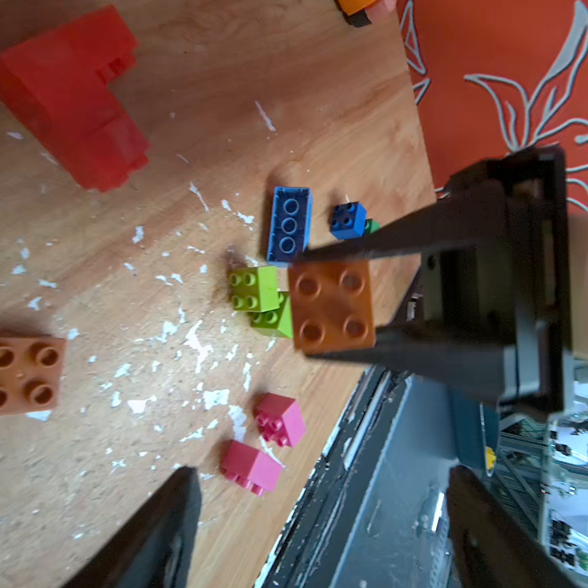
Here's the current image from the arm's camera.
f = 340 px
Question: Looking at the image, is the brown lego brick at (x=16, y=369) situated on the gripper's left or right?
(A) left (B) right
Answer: (A)

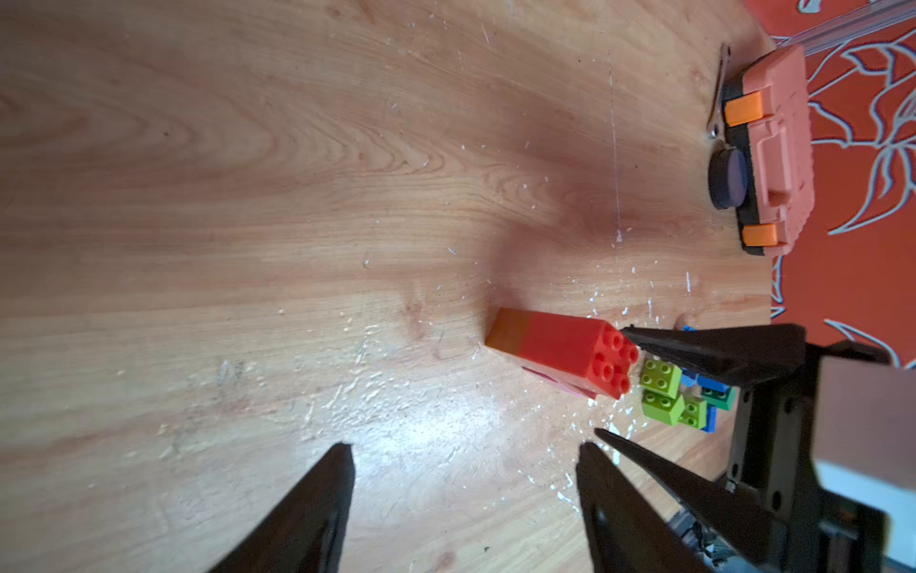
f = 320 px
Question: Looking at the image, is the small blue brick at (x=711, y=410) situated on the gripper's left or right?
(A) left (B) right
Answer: (B)

